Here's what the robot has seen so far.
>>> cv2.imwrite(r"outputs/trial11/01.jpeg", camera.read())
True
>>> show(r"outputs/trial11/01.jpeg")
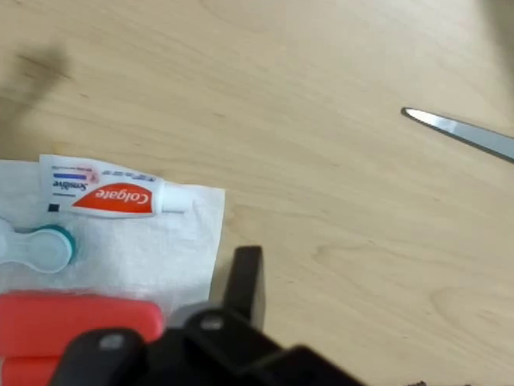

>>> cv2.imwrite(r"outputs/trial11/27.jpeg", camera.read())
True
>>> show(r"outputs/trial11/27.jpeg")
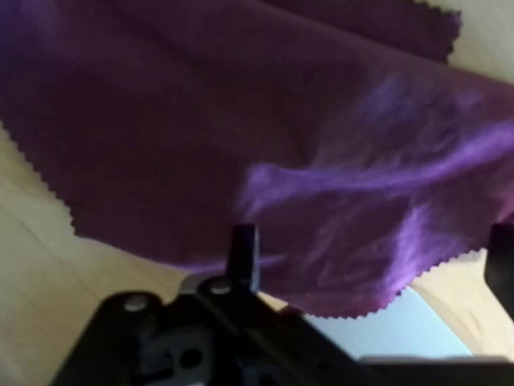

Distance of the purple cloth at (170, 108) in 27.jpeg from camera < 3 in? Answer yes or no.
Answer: No.
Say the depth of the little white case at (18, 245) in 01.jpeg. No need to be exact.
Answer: Around 15 in.
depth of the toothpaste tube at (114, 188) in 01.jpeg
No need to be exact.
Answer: Around 15 in.
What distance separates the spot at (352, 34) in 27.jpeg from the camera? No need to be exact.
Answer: Around 6 in.
